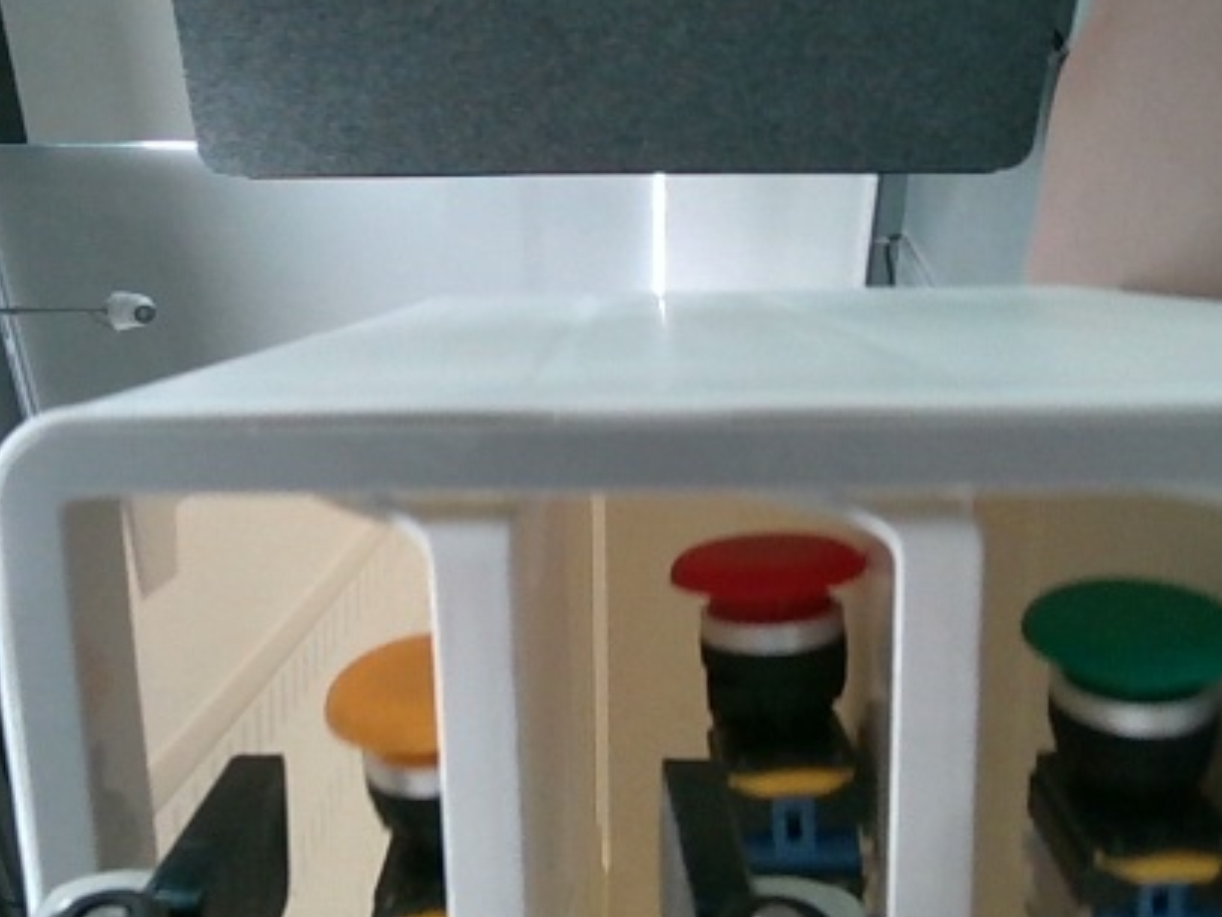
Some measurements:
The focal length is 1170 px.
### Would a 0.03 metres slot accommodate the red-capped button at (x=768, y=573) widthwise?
Yes.

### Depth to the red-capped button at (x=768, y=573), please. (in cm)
22.5 centimetres.

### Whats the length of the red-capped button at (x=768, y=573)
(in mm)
36 millimetres.

